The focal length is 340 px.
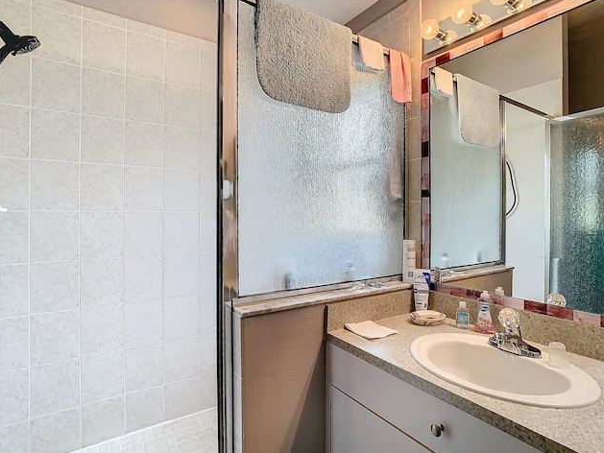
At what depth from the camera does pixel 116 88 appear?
6.09 ft

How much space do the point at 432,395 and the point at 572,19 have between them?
131 centimetres

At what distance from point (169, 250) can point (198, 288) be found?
0.31 m

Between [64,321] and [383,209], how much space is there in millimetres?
1713

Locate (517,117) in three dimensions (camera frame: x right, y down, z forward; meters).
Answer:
(0.82, -0.41, 1.28)

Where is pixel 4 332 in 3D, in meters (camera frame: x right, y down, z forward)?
(-1.42, 0.51, 1.62)

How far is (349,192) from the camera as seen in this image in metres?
1.46

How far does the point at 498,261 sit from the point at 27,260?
7.07 feet

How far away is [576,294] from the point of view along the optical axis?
1.11 meters

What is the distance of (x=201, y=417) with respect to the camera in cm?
211

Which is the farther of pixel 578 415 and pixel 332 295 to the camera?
pixel 332 295

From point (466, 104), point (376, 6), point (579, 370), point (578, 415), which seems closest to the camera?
point (578, 415)

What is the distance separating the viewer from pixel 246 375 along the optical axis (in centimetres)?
115

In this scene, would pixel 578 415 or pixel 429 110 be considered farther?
pixel 429 110

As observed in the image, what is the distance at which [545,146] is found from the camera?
3.91ft

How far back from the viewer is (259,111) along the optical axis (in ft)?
4.06

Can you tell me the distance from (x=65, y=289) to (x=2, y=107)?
919mm

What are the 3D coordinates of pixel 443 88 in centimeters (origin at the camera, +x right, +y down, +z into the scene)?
(64, -63, 154)

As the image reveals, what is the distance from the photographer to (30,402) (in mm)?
1682

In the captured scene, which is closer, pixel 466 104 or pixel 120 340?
pixel 466 104

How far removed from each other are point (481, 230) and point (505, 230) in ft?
0.38

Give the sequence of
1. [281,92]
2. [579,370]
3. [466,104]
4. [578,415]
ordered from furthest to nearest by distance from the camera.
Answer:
[466,104], [281,92], [579,370], [578,415]

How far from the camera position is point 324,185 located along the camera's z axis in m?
1.39
